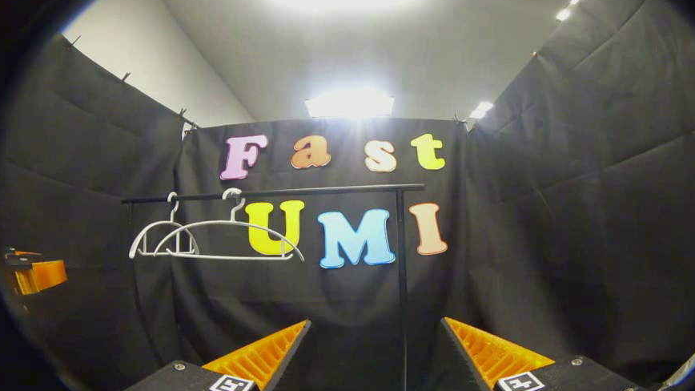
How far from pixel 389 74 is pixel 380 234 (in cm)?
231.0

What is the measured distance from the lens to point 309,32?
195.0cm

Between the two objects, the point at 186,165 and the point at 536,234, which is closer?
the point at 536,234

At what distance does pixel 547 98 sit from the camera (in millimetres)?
573

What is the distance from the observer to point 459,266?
3.649ft

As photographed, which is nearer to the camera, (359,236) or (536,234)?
(536,234)

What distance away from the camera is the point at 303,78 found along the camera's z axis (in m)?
2.680

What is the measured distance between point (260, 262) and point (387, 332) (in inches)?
27.70

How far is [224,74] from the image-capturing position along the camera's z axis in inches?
95.14

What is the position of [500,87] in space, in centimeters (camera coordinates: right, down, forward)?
(192.8, -163.9, 265.0)

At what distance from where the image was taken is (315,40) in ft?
6.776

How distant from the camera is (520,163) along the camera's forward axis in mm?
787

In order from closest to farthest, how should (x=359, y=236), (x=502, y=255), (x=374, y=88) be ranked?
(x=502, y=255) → (x=359, y=236) → (x=374, y=88)

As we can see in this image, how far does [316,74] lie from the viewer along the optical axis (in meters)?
2.603

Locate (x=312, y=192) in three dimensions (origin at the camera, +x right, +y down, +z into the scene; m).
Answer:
(-0.081, -0.008, 0.594)

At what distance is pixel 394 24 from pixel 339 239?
2.197 m

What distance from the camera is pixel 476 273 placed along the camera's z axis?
100.2 cm

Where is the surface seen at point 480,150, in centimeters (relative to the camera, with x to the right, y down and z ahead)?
(69.2, -27.9, 120.1)

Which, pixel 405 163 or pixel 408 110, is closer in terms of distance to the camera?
pixel 405 163

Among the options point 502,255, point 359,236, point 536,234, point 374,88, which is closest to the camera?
point 536,234

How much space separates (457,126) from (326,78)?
184.7cm

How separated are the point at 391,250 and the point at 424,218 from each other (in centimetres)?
24.7

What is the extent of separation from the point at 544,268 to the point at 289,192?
2.704 feet
